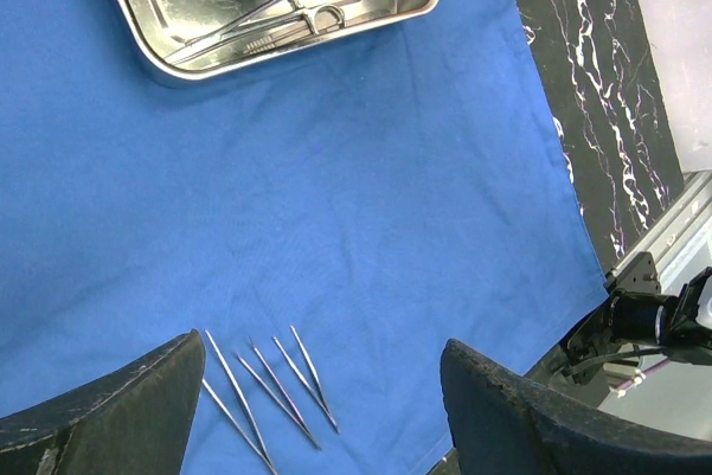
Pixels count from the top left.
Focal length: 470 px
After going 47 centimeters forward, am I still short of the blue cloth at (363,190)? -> No.
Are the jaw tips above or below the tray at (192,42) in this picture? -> Below.
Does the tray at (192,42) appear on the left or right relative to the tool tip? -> left
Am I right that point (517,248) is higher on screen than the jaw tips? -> Yes.
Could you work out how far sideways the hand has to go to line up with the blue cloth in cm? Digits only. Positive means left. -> -3.2
